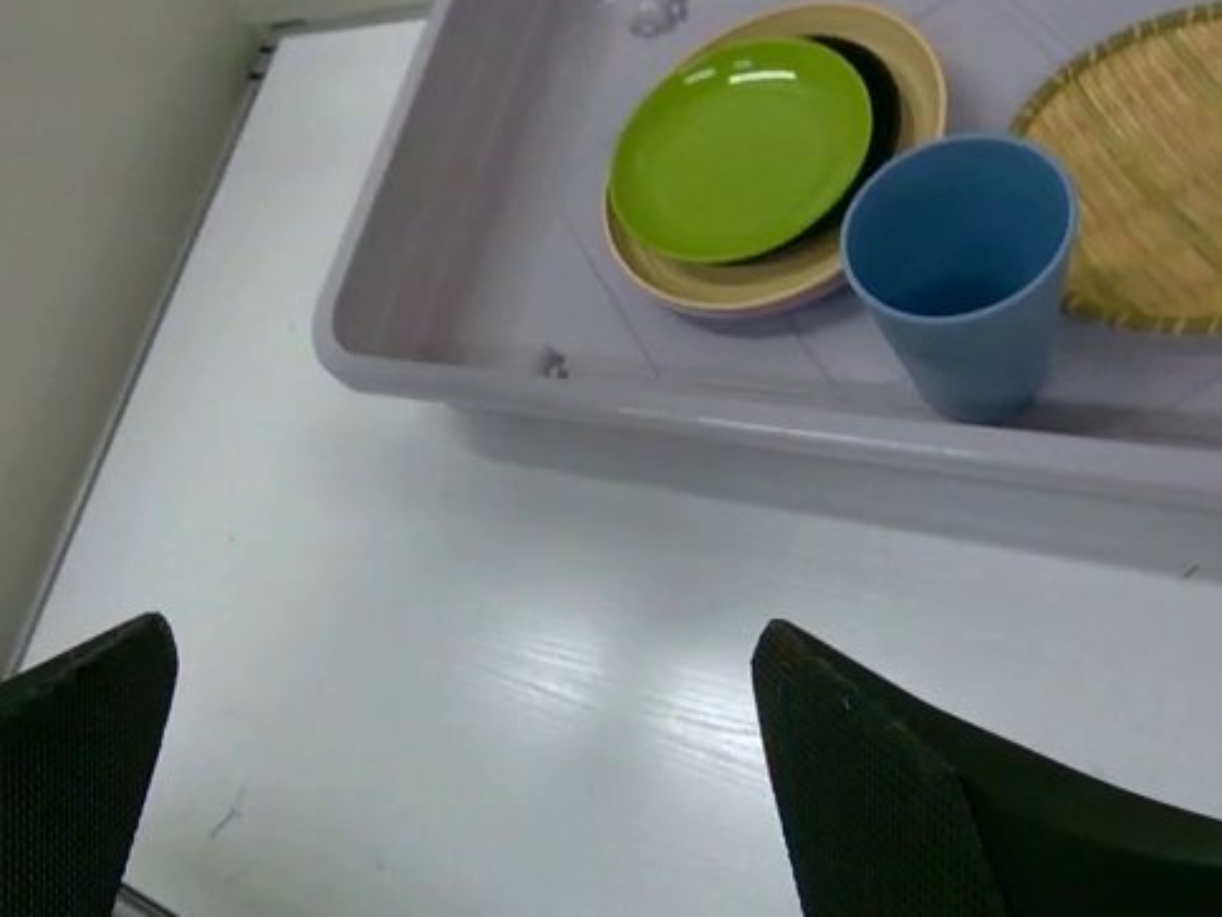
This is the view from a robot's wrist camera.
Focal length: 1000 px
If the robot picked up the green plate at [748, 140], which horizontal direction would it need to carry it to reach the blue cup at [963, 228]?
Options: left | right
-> right
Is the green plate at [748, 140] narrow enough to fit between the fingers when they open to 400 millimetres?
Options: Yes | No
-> Yes
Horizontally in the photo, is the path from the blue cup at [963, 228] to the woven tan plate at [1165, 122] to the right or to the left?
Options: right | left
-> right
